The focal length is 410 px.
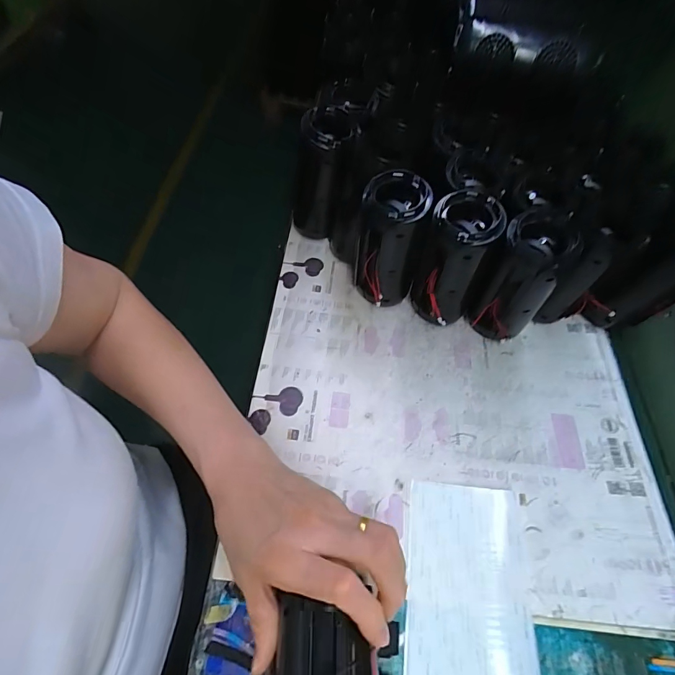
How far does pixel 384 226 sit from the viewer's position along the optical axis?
0.37 meters

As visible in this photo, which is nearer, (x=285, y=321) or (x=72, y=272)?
(x=72, y=272)

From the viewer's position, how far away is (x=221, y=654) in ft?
0.97

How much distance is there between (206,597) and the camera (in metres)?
0.31

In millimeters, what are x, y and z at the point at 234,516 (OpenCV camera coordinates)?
(-74, 127, 293)

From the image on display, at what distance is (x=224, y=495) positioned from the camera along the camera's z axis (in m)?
0.30

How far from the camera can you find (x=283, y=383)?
0.41 meters

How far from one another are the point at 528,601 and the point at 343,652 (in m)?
0.16

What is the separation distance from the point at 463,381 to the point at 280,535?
0.822ft

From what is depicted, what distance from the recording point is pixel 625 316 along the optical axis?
457 mm

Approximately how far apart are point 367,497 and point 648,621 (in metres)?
0.24

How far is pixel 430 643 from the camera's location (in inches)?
12.02

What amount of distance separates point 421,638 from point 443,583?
41 millimetres

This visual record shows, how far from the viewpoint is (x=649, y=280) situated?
0.41 m

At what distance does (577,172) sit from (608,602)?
0.40m

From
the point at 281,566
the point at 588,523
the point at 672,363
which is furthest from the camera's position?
the point at 672,363

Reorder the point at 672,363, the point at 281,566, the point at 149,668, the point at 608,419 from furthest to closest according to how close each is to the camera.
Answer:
the point at 672,363 > the point at 608,419 > the point at 149,668 > the point at 281,566

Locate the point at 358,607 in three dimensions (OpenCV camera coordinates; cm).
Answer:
(1.3, 16.1, 24.5)

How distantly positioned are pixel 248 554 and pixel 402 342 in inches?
10.20

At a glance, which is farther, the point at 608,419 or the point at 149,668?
the point at 608,419

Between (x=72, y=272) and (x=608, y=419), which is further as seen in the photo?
(x=608, y=419)

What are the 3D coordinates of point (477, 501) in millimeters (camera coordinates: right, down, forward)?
(123, 144, 361)

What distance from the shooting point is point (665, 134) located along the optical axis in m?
0.42
